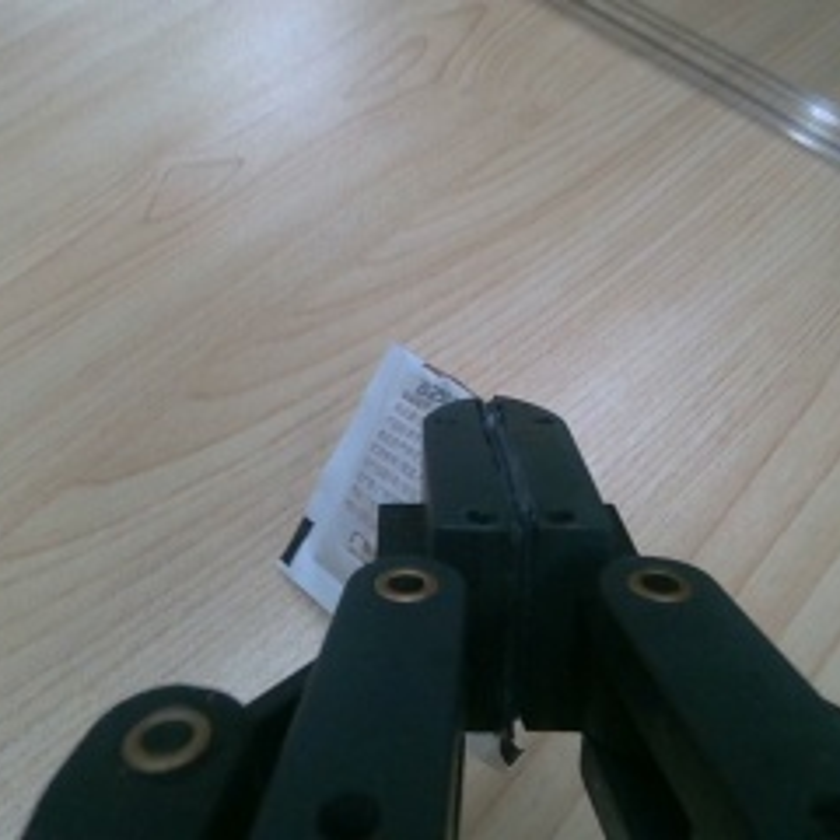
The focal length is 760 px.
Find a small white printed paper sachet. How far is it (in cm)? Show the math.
Location: (383, 460)
Edges: (311, 596), (434, 367)
Size in the image = sqrt((434 - 311)^2 + (596 - 367)^2) = 260 px
Physical size: about 4.8 cm
Depth = focal length * physical size / size in the image = 760 * 4.8 / 260 = 14.0 cm
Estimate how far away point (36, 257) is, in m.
0.19
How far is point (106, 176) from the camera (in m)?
0.20
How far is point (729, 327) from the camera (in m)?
0.18
